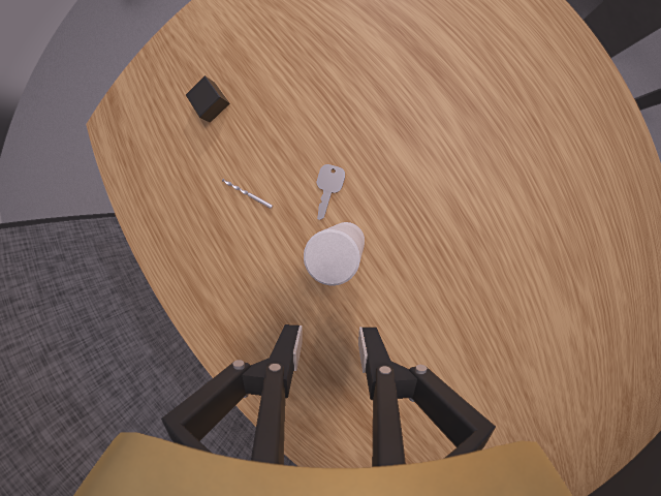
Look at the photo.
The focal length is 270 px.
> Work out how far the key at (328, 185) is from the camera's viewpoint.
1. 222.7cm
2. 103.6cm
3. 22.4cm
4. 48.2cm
3.
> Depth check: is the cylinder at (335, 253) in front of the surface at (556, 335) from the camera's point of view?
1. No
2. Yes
2.
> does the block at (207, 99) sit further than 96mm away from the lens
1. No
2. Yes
2.
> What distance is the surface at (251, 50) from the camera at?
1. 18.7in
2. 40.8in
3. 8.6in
3.
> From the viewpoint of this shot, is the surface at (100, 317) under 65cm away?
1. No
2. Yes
2.
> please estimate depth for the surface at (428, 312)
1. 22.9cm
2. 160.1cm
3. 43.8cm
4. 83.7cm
1.
